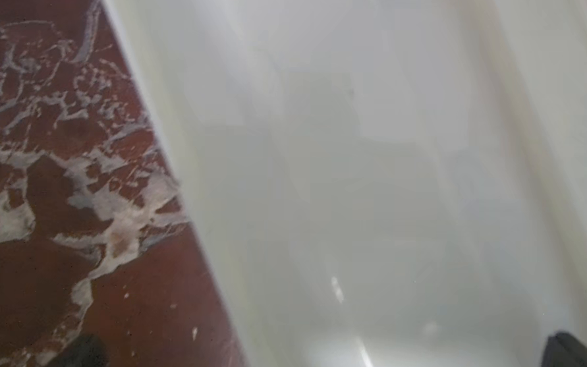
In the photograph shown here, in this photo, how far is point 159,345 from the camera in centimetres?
20.4

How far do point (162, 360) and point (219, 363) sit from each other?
0.03 metres

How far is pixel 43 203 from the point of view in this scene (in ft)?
0.66

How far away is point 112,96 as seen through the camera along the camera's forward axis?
0.19 meters

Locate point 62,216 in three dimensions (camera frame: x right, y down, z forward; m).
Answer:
(-0.097, 0.011, 0.200)

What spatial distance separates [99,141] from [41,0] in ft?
0.20

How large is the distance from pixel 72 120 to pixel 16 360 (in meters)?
0.10

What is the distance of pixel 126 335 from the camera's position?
205 millimetres

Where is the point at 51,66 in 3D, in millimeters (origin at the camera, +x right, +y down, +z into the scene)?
(-102, -48, 190)

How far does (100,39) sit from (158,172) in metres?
0.06

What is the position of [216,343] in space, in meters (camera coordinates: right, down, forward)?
(-0.031, 0.059, 0.200)

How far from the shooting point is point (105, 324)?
20.6cm

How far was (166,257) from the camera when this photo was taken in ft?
0.65

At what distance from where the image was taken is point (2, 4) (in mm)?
188

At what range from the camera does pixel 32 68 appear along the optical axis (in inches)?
7.53

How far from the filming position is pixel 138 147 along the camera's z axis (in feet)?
0.62
